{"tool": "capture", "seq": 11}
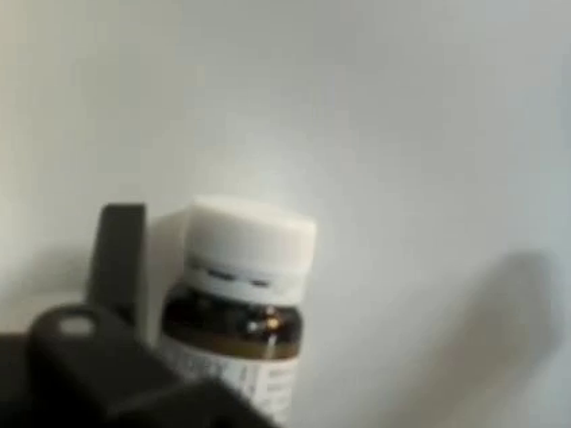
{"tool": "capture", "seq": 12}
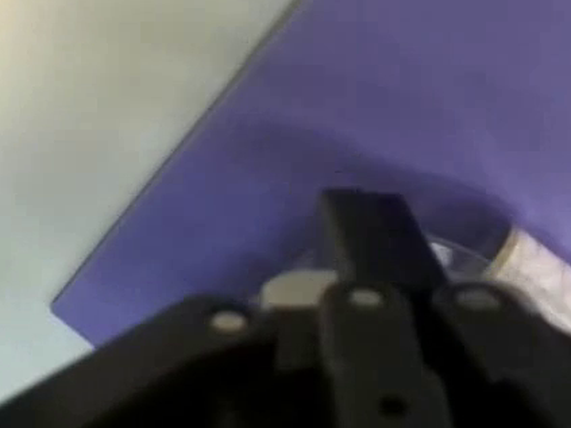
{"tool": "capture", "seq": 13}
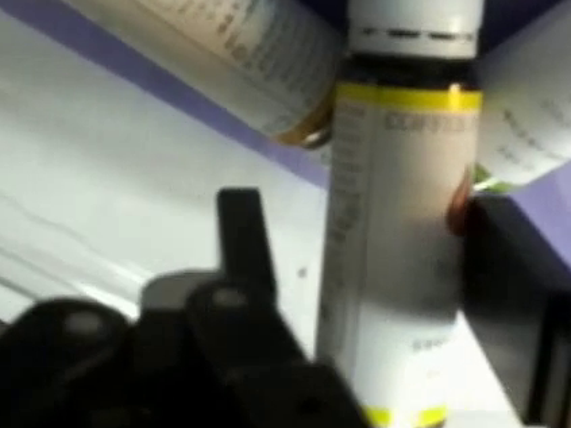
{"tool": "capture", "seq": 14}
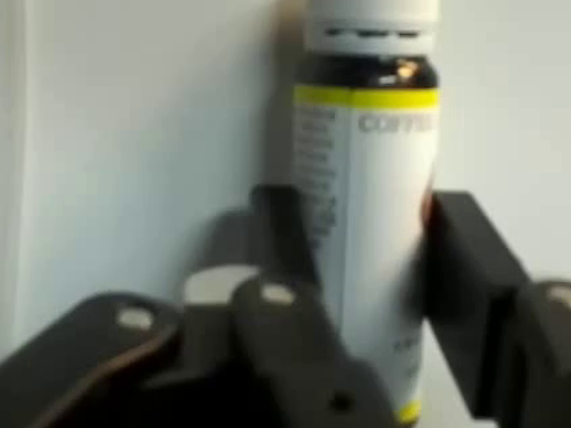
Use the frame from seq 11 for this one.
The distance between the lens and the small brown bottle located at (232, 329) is 6 inches.
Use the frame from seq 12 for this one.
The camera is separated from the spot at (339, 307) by 5 inches.
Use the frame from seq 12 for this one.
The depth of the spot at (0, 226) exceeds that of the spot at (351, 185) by 3 inches.
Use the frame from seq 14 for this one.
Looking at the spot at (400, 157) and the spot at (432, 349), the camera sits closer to the spot at (400, 157).
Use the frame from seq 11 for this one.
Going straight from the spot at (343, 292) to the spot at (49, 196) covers 2 inches.
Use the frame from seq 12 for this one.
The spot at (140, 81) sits 12 inches from the camera.
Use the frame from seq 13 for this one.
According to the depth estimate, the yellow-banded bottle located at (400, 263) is 7 inches from the camera.
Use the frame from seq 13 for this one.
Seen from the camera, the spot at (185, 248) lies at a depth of 10 inches.
